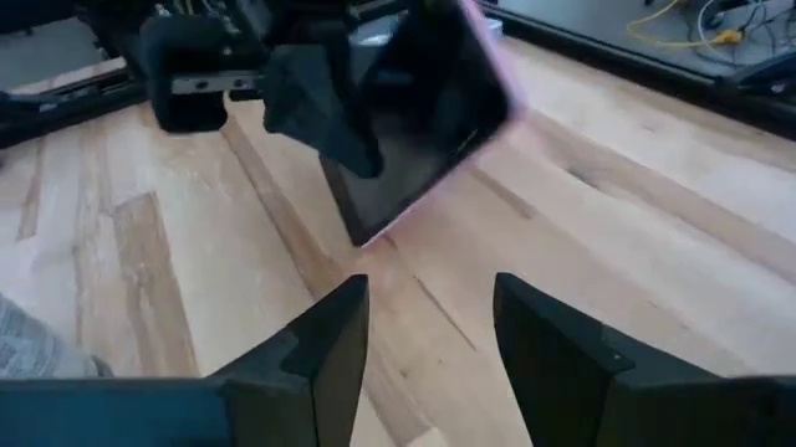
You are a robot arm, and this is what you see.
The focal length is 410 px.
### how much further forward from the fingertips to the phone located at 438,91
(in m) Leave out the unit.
0.086

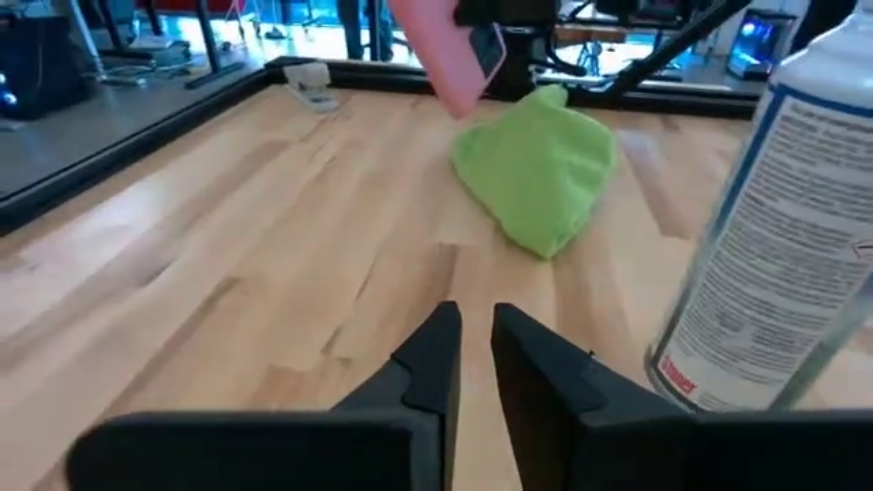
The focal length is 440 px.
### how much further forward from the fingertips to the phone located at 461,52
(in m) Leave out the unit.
0.230

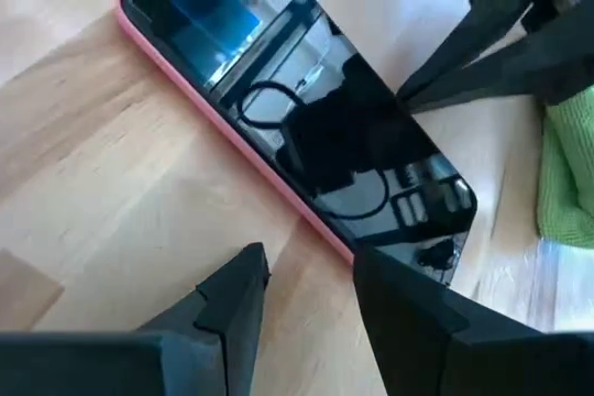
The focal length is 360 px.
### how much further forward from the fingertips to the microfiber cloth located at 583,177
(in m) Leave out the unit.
0.088

